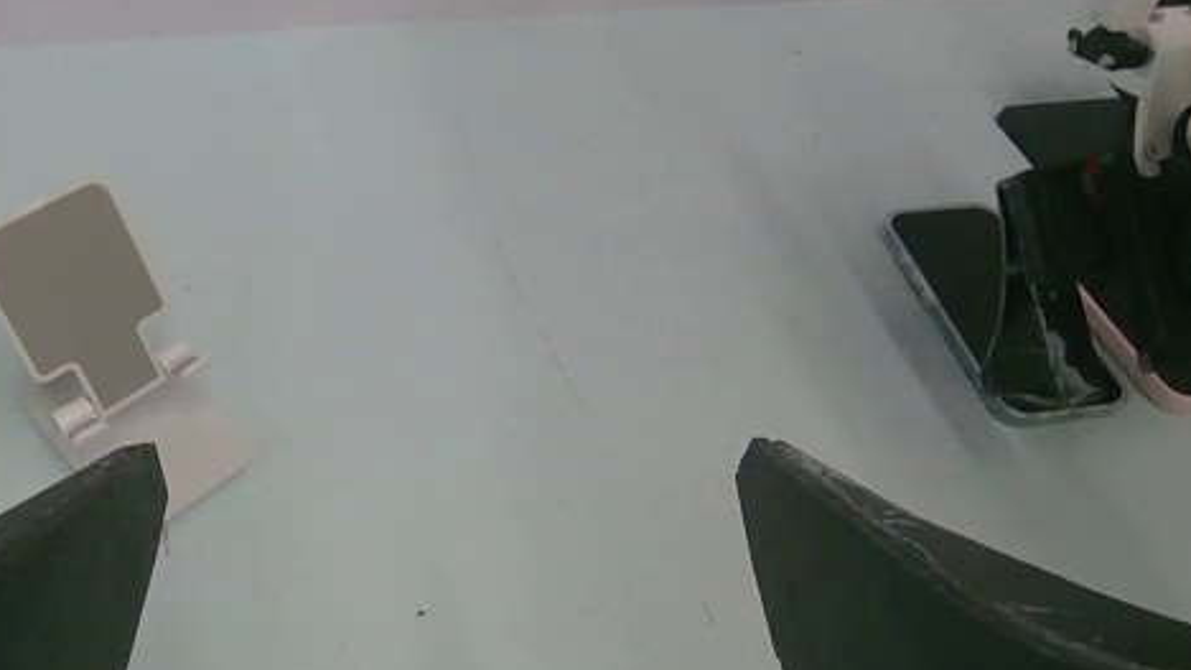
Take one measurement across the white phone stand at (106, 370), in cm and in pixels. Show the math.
True span: about 14.5 cm
Endpoints: (22, 215), (182, 508)
Apparent span = sqrt((182 - 22)^2 + (508 - 215)^2) = 334 px
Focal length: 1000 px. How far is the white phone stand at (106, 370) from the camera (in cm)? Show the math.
Depth = focal length * true span / apparent span = 1000 * 14.5 / 334 = 43.4 cm
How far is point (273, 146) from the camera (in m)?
0.610
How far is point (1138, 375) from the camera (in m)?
0.518
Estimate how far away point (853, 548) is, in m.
0.107
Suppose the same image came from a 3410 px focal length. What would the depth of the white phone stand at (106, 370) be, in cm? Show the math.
Depth = focal length * true span / apparent span = 3410 * 14.5 / 334 = 148.0 cm
